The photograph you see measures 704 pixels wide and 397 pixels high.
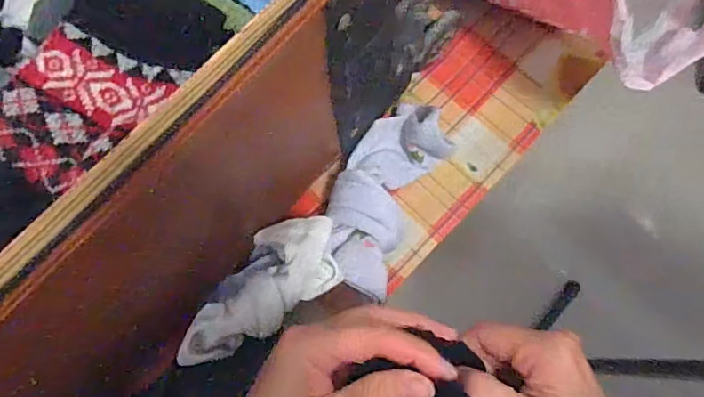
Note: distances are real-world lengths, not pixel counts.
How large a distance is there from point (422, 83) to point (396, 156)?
9.0cm

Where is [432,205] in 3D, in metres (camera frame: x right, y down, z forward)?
(0.066, 0.005, 0.436)

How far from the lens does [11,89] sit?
27.6cm

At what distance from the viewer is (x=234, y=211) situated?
0.353m

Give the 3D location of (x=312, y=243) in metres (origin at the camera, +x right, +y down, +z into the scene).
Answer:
(-0.025, 0.029, 0.342)

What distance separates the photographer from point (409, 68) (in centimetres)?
41.9

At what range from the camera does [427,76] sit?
1.534 ft

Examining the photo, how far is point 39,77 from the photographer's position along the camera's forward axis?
0.912 feet

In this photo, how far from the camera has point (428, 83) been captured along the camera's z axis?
0.465 metres

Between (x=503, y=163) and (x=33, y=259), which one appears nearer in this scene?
(x=33, y=259)

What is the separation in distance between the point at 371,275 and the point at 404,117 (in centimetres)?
12.8

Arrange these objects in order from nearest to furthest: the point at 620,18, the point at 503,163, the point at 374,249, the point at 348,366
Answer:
1. the point at 348,366
2. the point at 620,18
3. the point at 374,249
4. the point at 503,163

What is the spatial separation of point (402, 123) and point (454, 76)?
0.086 meters

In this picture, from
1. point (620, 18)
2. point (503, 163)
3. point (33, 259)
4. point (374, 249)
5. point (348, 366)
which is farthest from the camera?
point (503, 163)

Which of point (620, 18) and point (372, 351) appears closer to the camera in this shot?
point (372, 351)

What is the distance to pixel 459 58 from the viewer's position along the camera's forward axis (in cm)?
46.8

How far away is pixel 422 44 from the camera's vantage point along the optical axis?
1.372 feet

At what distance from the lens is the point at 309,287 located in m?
0.343

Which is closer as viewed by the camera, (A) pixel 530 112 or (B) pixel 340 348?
(B) pixel 340 348

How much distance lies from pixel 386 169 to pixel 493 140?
10.4cm

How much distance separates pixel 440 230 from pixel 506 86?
14.0cm

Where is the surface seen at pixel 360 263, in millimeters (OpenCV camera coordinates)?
(6, 46, 375)

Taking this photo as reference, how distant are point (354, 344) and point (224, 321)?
105 mm
